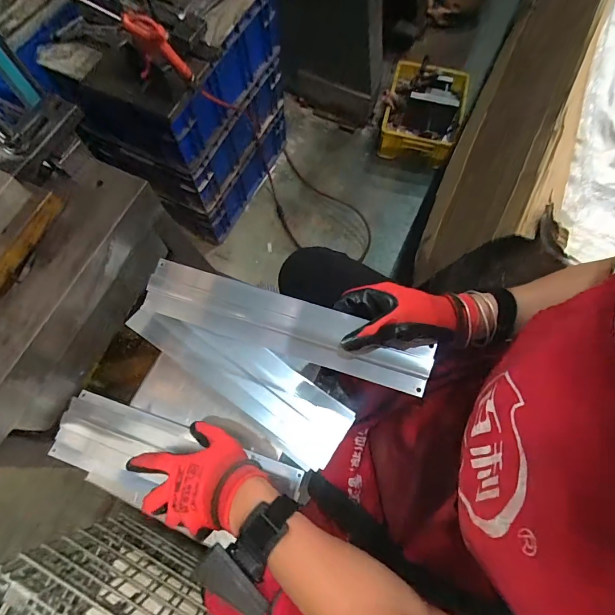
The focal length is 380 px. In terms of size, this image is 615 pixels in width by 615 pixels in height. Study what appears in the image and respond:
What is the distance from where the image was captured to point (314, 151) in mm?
1339

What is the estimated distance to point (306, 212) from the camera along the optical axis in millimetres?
1243

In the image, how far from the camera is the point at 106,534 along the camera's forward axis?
0.733 metres

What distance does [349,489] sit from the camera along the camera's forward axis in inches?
19.70

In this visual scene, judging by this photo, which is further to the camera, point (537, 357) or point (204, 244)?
point (204, 244)

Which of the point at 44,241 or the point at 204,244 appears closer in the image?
the point at 44,241

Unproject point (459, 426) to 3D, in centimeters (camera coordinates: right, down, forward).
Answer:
(17.6, 13.7, 42.6)

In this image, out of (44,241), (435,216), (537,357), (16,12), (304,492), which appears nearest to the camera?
(537,357)

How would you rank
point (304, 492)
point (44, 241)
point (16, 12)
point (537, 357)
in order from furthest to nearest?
1. point (16, 12)
2. point (304, 492)
3. point (44, 241)
4. point (537, 357)

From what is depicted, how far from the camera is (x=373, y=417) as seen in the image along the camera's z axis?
50.3 centimetres

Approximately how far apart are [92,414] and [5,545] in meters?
0.775

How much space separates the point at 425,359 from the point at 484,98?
3.262 feet

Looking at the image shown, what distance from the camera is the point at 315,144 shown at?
4.415 ft

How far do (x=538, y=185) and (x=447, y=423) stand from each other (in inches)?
14.84

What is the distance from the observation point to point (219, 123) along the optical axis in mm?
930

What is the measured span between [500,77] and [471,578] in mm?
1185

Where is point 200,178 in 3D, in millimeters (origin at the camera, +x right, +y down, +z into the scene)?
(-266, -322, 958)

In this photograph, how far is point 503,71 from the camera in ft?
3.359

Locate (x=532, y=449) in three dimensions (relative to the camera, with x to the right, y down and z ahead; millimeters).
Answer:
(155, 98, 253)

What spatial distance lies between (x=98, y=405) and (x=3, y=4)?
1.632 meters

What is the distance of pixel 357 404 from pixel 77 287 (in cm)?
37.8

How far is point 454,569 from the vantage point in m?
0.356

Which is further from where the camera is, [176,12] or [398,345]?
[176,12]
